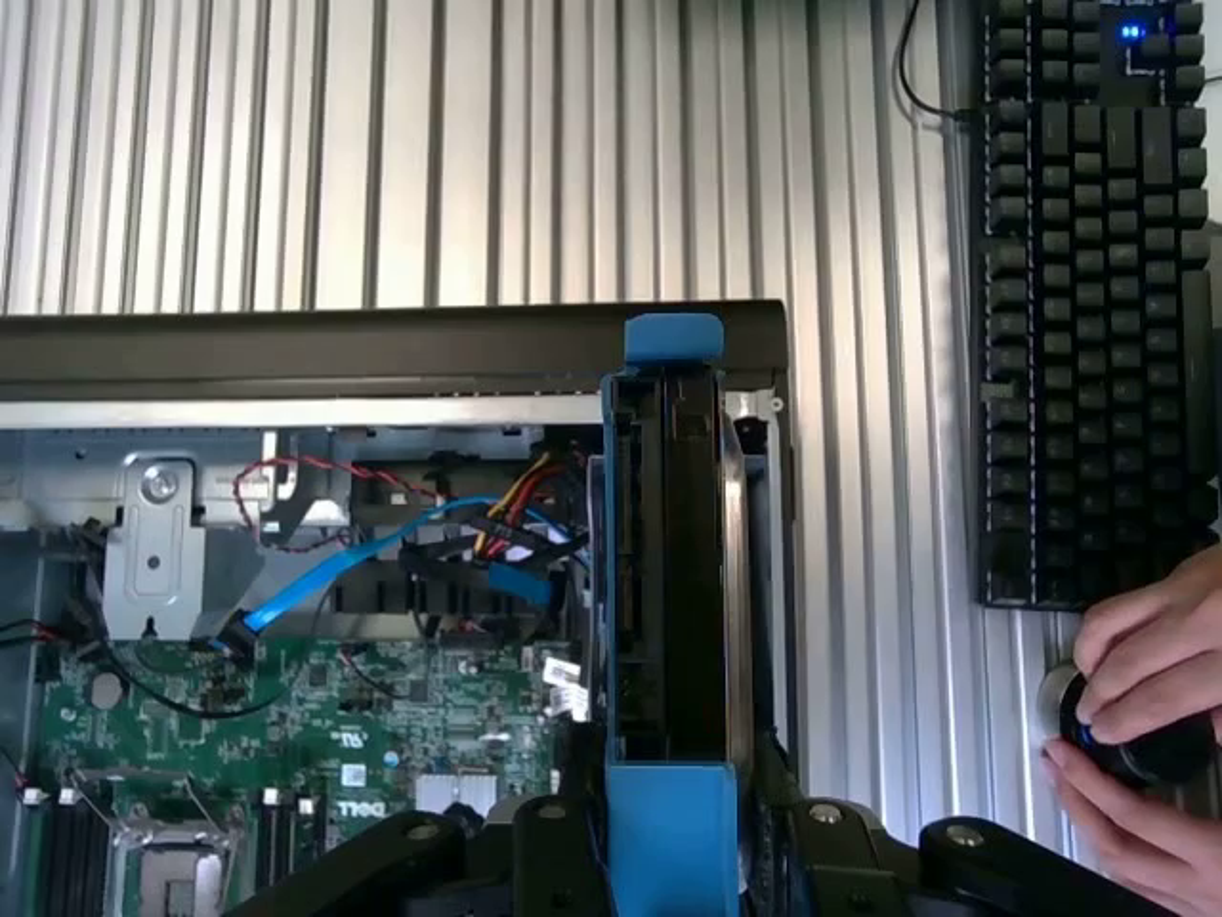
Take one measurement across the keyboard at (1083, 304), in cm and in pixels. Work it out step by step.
True span ≈ 12.1 cm
Endpoints: (976, 305), (1207, 303)
Apparent span = sqrt((1207 - 976)^2 + (305 - 303)^2) = 231 px
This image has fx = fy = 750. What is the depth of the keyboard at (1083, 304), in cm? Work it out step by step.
Distance = focal length * true span / apparent span = 750 * 12.1 / 231 = 39.3 cm
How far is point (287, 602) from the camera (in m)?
0.312
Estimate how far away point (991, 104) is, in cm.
43.7
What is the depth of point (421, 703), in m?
0.421
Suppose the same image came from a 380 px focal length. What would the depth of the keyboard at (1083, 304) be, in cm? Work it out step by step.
Distance = focal length * true span / apparent span = 380 * 12.1 / 231 = 19.9 cm
